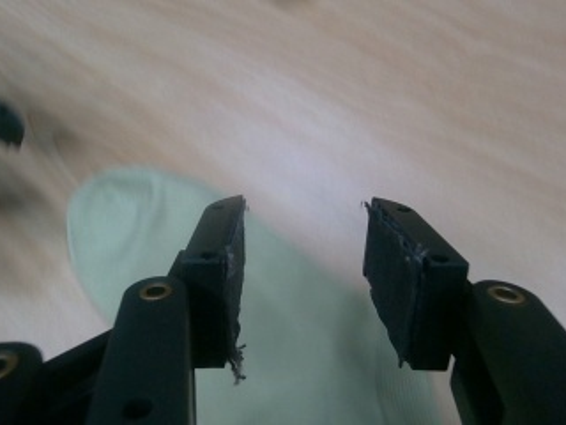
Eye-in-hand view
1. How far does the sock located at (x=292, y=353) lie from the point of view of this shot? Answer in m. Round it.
0.15 m
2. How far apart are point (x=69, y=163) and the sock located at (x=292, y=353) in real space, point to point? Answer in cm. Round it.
15 cm
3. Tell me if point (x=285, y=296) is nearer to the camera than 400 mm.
Yes
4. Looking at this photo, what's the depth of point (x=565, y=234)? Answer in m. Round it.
0.17 m
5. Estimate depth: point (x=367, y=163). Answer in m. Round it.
0.19 m
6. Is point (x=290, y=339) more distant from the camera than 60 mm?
Yes
